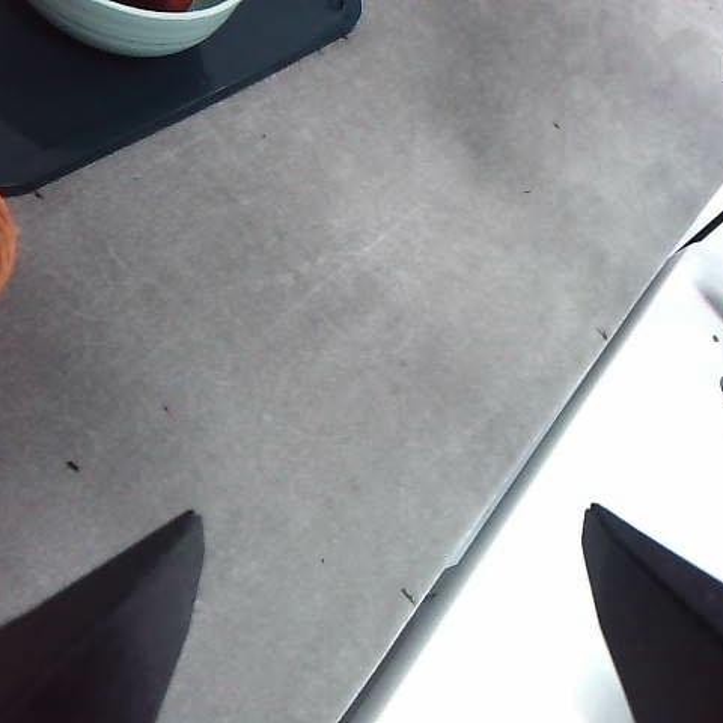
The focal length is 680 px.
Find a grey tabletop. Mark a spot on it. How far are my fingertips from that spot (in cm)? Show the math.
Where the fingertips would meet: pixel (400, 526), depth ≈ 12.3 cm
Grey tabletop: pixel (339, 348), depth ≈ 34.8 cm
Ahead = object depth - fingertip depth = 34.8 - 12.3 = 22.5 cm
Right of the fingertips ≈ -2.9 cm
Down from the fingertips ≈ -3.7 cm
Straight-line distance = sqrt(ahead^2 + right^2 + down^2) = sqrt(22.5^2 + (-2.9)^2 + (-3.7)^2) = 23.0 cm
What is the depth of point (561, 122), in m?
0.496
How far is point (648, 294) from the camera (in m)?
0.478
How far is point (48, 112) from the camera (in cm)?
31.4
